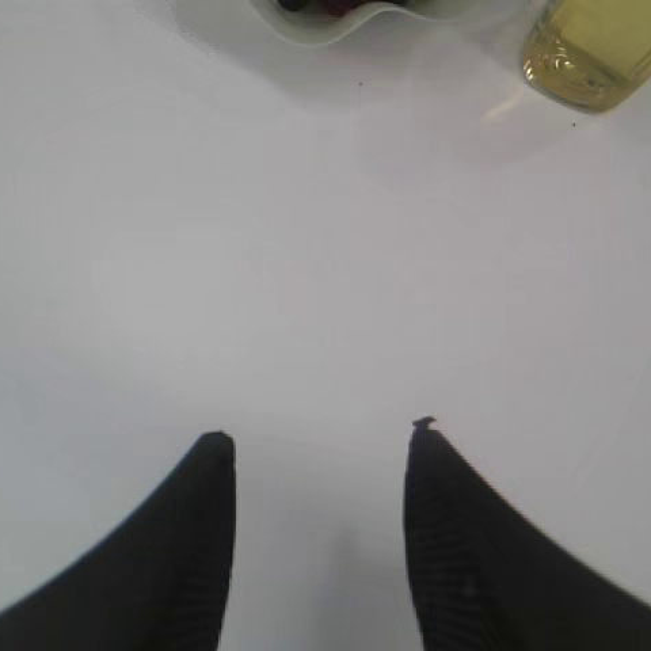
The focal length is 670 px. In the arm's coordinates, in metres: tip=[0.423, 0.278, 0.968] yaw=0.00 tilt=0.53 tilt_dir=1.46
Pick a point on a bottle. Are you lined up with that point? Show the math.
Bottle: at (592, 50)
Spot straight below the gripper: (285, 436)
Gap right in the picture: about 0.145 m
Gap up in the picture: about 0.187 m
Picture right, in the arm's axes = (cos(yaw), sin(yaw)) = (cos(0.00), sin(0.00)) = (1.000, 0.000)
Picture up, in the arm's axes = (-sin(yaw), cos(yaw)) = (0.000, 1.000)
Move = gap right * picture right + gap up * picture up = 0.145 * (1.000, 0.000) + 0.187 * (0.000, 1.000) = (0.145, 0.187) m
New position = tip + move = (0.423, 0.278) + (0.145, 0.187) = (0.568, 0.465) m
Distance to move = sqrt(0.145^2 + 0.187^2) = 0.237 m
Lined up (within 0.02 m)? 0.237 >= 0.02, so no
